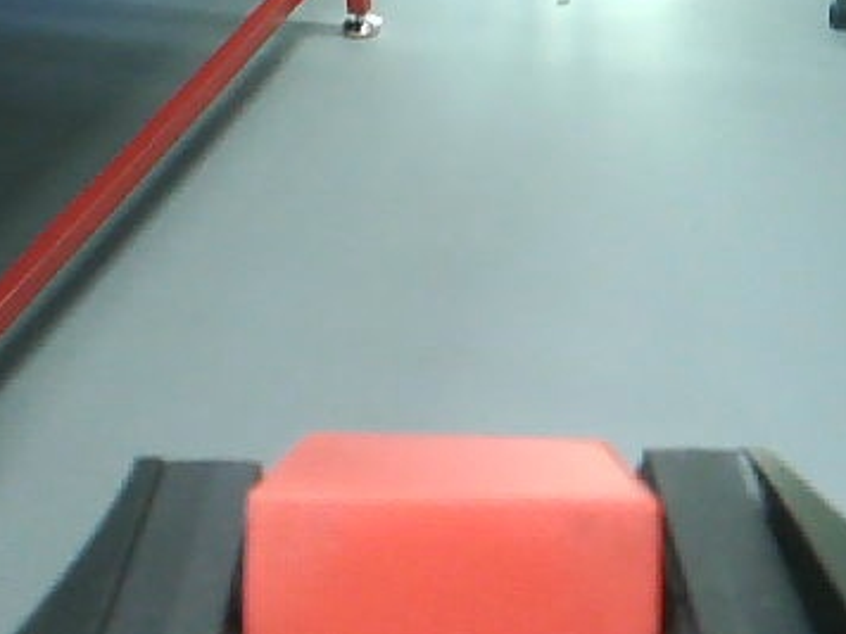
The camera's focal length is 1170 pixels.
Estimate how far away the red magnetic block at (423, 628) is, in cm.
9.0
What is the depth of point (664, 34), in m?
2.221
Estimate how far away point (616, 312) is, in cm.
162.4
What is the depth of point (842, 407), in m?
1.451
